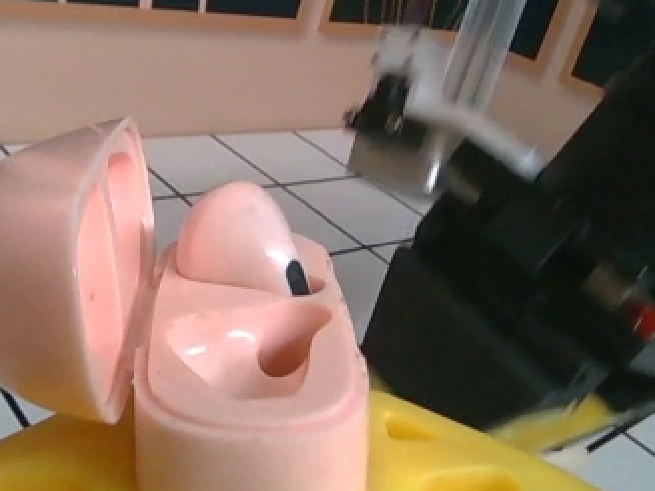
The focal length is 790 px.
please estimate depth for the earbud
Report lengths in mm. No need to be exact.
84
Please work out how wide the earbud is. Report lengths in mm. No need to be exact.
12
Range to the lid? Report lengths in mm. No need to be exact.
60
If you stretched a string from the lid at <48, 254> straight to the salmon-pink charging case at <224, 334>, how long would it be? Report lengths in mm. No need to be exact.
22
